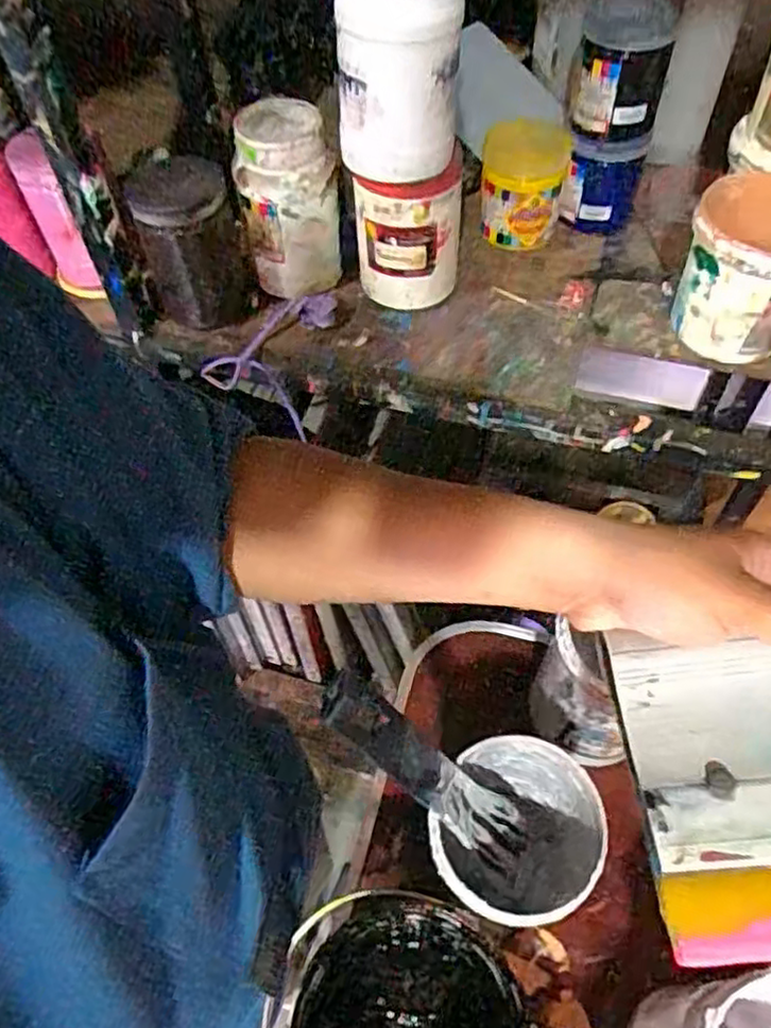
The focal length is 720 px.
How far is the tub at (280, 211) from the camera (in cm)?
73.0
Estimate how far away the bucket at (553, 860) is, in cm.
45.1
